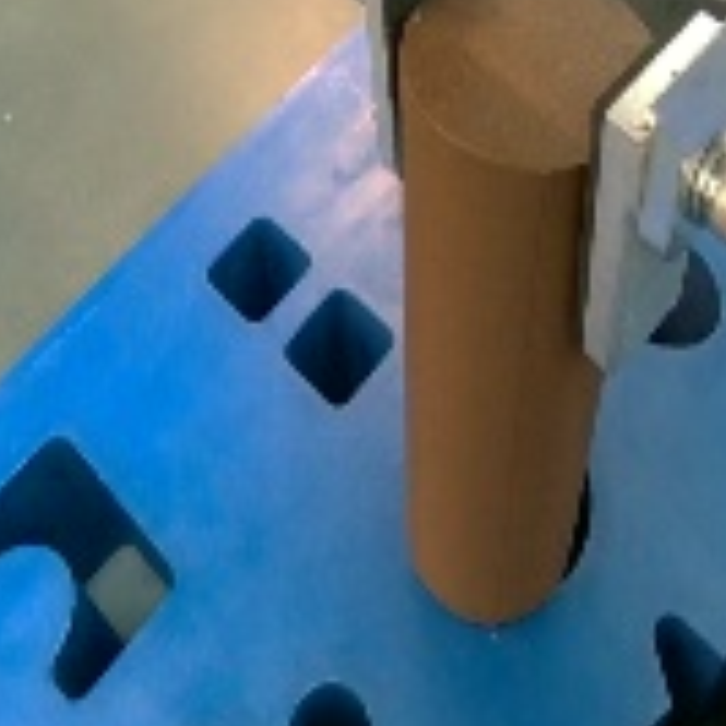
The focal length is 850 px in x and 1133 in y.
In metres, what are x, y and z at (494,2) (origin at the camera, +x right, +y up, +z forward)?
(0.021, 0.042, 0.133)

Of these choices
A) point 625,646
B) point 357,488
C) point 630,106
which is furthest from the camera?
point 357,488

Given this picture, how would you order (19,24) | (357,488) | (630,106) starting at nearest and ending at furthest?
(630,106), (357,488), (19,24)

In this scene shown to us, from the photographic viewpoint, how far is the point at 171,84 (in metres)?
0.366

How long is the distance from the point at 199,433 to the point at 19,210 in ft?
0.517

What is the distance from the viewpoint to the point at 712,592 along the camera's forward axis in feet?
0.622

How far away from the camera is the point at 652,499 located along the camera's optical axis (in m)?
0.202

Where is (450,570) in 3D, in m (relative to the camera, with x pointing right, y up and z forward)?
(0.019, -0.033, 0.177)

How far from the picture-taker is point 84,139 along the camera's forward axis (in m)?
0.358

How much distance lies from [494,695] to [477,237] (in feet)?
0.309

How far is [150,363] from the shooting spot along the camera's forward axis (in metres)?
0.239

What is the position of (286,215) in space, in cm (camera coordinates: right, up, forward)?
(-2.2, 3.2, 25.7)

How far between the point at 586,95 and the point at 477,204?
0.067 ft

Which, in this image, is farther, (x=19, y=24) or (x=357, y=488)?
(x=19, y=24)

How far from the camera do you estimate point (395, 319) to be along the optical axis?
235 mm

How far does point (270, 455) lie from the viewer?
222 mm

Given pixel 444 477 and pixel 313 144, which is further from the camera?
pixel 313 144

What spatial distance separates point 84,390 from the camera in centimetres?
23.8

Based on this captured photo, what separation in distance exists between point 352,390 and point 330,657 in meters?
0.083

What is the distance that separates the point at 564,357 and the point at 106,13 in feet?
1.024

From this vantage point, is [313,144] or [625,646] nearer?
[625,646]

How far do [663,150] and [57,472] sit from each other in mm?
185

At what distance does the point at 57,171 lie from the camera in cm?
35.1
